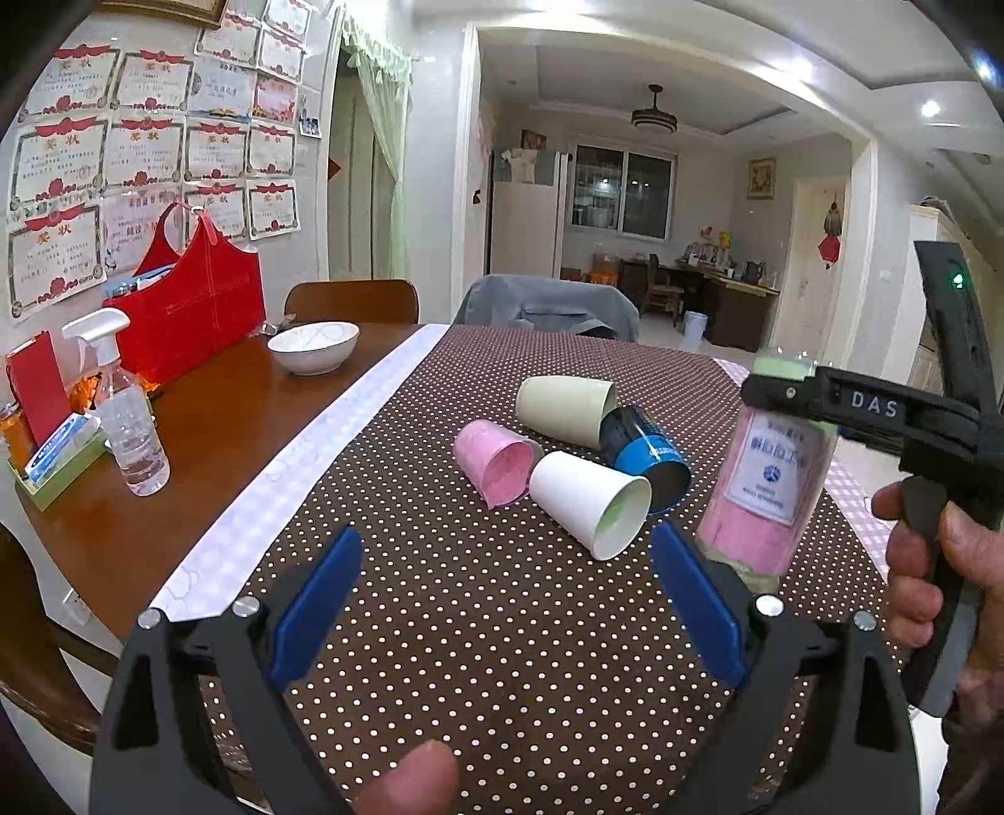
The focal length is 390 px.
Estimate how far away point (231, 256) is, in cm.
66.3
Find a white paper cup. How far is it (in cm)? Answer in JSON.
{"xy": [601, 504], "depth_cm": 26.7}
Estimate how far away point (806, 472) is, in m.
0.154
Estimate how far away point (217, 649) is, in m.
0.051
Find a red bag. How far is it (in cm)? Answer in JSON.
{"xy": [207, 304], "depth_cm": 62.4}
